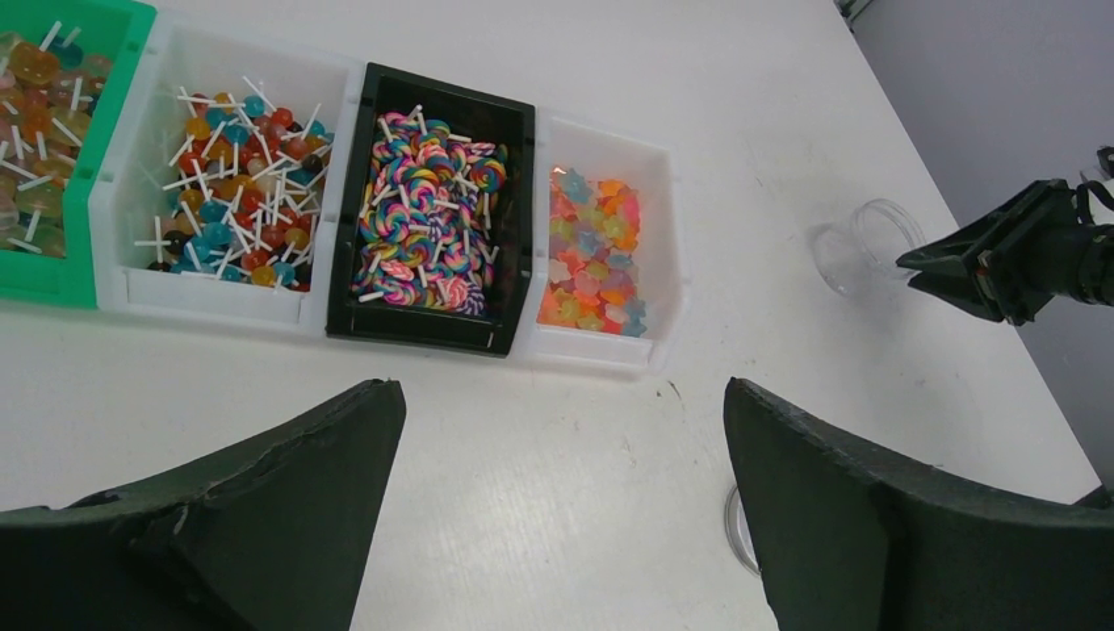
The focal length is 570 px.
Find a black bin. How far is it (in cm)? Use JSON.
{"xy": [485, 117], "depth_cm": 41.9}
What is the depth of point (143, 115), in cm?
31.7
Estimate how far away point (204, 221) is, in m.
0.361
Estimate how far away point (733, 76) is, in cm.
64.8
